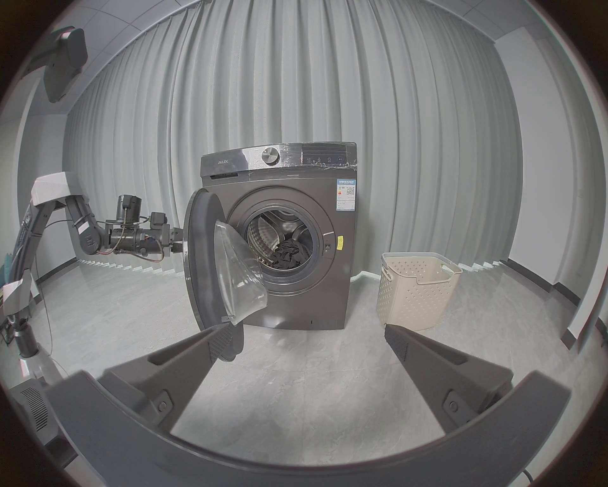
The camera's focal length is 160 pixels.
foreground pick, the spot at pixel (287, 198) vs the spot at pixel (295, 283): the spot at pixel (287, 198)
sensor-to-spot at pixel (320, 302) distance: 71.3 cm
straight-line distance the spot at pixel (323, 393) to the spot at pixel (205, 149): 158.5 cm
depth at the spot at pixel (251, 346): 69.2 cm
the spot at pixel (205, 149) camera range: 101.5 cm
Euclidean distance the spot at pixel (436, 265) to the spot at pixel (287, 198): 89.9 cm
measured depth of the spot at pixel (436, 265): 78.7 cm
